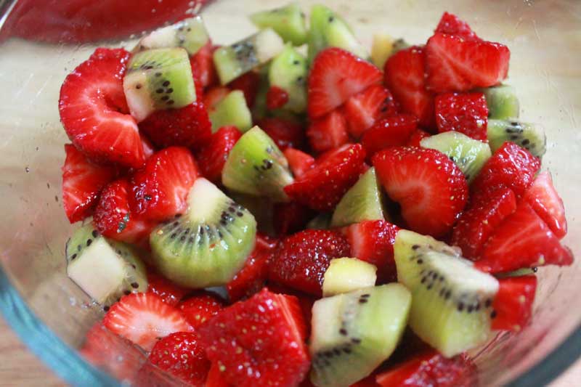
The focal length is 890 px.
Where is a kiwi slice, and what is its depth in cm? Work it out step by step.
Pixel: (444, 294)
Endpoints: (405, 230), (475, 346)
Size in pixels = sqrt((475 - 405)**2 + (346 - 230)**2) = 135 px
Physical size ~ 3.6 cm
Distance from the camera = focal length * physical size / size in pixels = 890 * 3.6 / 135 = 23.7 cm
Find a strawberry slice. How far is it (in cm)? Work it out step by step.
Pixel: (101, 110)
Endpoints: (89, 57), (112, 162)
Size in pixels = sqrt((112 - 89)**2 + (162 - 57)**2) = 107 px
Physical size ~ 3.3 cm
Distance from the camera = focal length * physical size / size in pixels = 890 * 3.3 / 107 = 27.4 cm
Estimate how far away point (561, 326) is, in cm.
24.2
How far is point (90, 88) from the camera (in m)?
0.277
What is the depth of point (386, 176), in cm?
27.6
